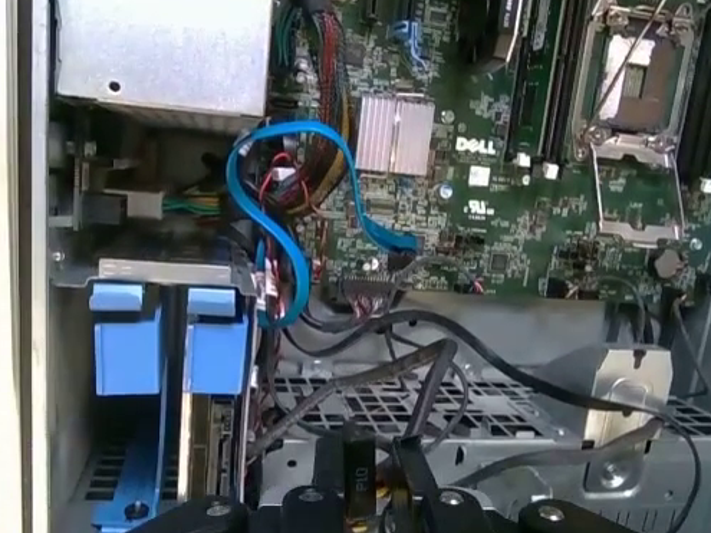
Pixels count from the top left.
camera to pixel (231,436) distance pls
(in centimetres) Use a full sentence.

Pixel (231,436) appears at a camera distance of 21.0 cm.

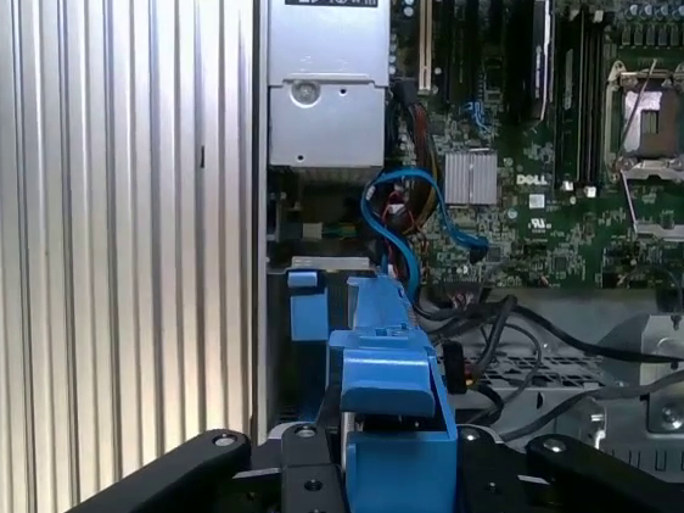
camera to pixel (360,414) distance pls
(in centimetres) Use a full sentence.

Pixel (360,414) appears at a camera distance of 11.4 cm.

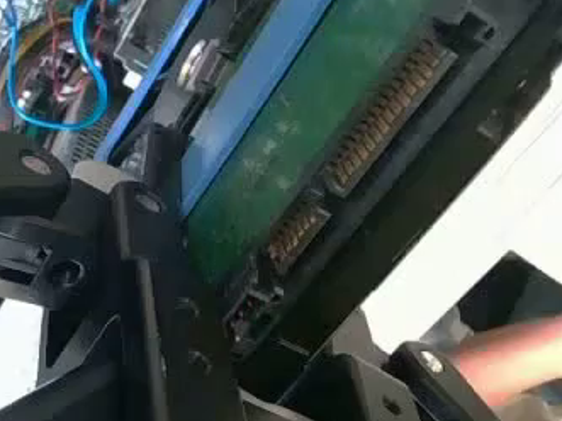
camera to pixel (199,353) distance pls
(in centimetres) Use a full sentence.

Pixel (199,353) appears at a camera distance of 8.3 cm.

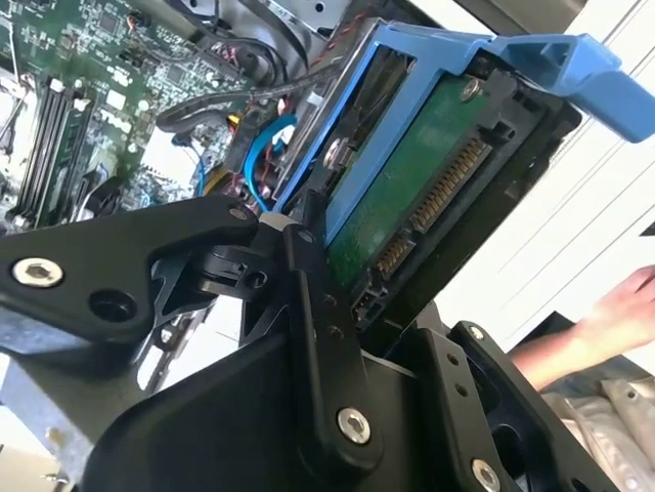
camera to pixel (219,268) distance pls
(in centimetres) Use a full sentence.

Pixel (219,268) appears at a camera distance of 10.2 cm.

